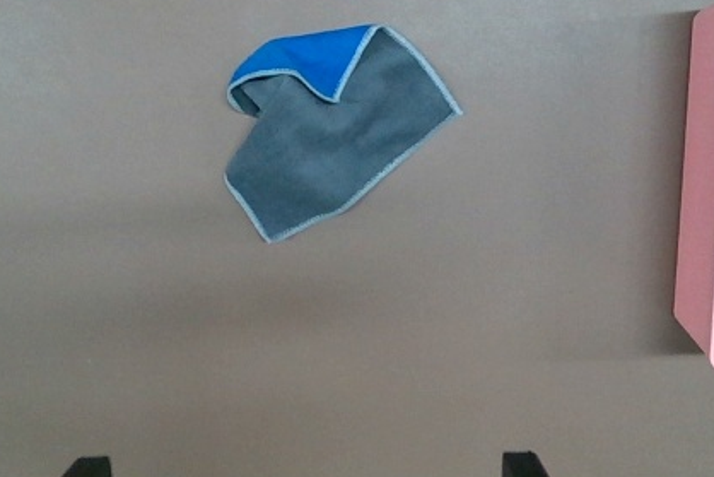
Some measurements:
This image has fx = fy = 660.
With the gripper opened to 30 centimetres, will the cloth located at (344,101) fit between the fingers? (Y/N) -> Y
